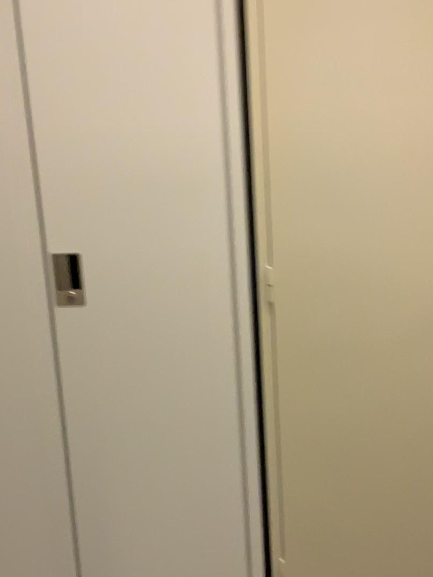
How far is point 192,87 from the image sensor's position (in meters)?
1.97

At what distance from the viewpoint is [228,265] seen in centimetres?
206

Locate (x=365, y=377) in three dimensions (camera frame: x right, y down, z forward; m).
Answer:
(0.37, 0.22, 2.13)

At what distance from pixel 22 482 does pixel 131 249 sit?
703mm

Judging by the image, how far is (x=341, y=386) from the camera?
7.01 ft

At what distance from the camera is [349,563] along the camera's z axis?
2256mm

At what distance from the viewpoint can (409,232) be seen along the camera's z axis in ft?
6.67

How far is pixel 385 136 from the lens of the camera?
1.98 metres

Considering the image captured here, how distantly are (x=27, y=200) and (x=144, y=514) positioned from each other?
86 cm

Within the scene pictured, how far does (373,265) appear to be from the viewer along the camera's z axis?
2.05m

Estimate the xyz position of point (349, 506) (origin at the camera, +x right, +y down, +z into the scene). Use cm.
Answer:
(34, 57, 222)

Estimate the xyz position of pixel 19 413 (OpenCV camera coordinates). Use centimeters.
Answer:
(-51, 32, 222)

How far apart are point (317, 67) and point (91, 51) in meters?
0.52

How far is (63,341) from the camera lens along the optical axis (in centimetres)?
216

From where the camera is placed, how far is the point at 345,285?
207 centimetres
